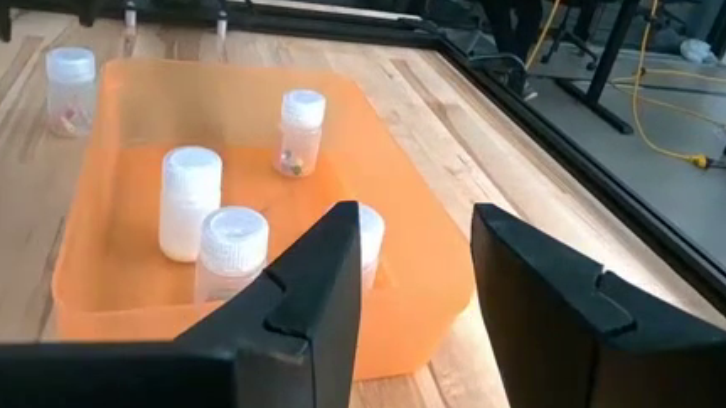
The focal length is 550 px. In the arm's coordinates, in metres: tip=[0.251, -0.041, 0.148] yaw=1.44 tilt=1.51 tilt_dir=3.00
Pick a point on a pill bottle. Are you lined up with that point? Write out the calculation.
Pill bottle: at (191, 172)
Spot straight below the gripper: below the picture
Offset right in the picture ≈ -0.092 m
Offset up in the picture ≈ 0.166 m
Picture right, in the arm's axes = (cos(yaw), sin(yaw)) = (cos(1.44), sin(1.44)) = (0.130, 0.991)
Picture up, in the arm's axes = (-sin(yaw), cos(yaw)) = (-0.991, 0.130)
Move = offset right × picture right + offset up × picture up = -0.092 × (0.130, 0.991) + 0.166 × (-0.991, 0.130) = (-0.176, -0.070) m
Goal = tip + move = (0.251, -0.041) + (-0.176, -0.070) = (0.075, -0.111) m
Distance to move = √((-0.176)² + (-0.070)²) = 0.189 m
Lined up (within 0.02 m)? 0.189 ≥ 0.02, so no
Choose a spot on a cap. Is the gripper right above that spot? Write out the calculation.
Cap: at (233, 255)
Spot straight below the gripper: below the picture
Offset right in the picture ≈ -0.057 m
Offset up in the picture ≈ 0.112 m
Picture right, in the arm's axes = (cos(yaw), sin(yaw)) = (cos(1.44), sin(1.44)) = (0.130, 0.991)
Picture up, in the arm's axes = (-sin(yaw), cos(yaw)) = (-0.991, 0.130)
Move = offset right × picture right + offset up × picture up = -0.057 × (0.130, 0.991) + 0.112 × (-0.991, 0.130) = (-0.118, -0.042) m
Goal = tip + move = (0.251, -0.041) + (-0.118, -0.042) = (0.133, -0.083) m
Distance to move = √((-0.118)² + (-0.042)²) = 0.125 m
Lined up (within 0.02 m)? 0.125 ≥ 0.02, so no
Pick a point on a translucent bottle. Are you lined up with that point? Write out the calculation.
Translucent bottle: at (304, 102)
Spot straight below the gripper: below the picture
Offset right in the picture ≈ -0.045 m
Offset up in the picture ≈ 0.287 m
Picture right, in the arm's axes = (cos(yaw), sin(yaw)) = (cos(1.44), sin(1.44)) = (0.130, 0.991)
Picture up, in the arm's axes = (-sin(yaw), cos(yaw)) = (-0.991, 0.130)
Move = offset right × picture right + offset up × picture up = -0.045 × (0.130, 0.991) + 0.287 × (-0.991, 0.130) = (-0.290, -0.007) m
Goal = tip + move = (0.251, -0.041) + (-0.290, -0.007) = (-0.039, -0.048) m
Distance to move = √((-0.290)² + (-0.007)²) = 0.290 m
Lined up (within 0.02 m)? 0.290 ≥ 0.02, so no
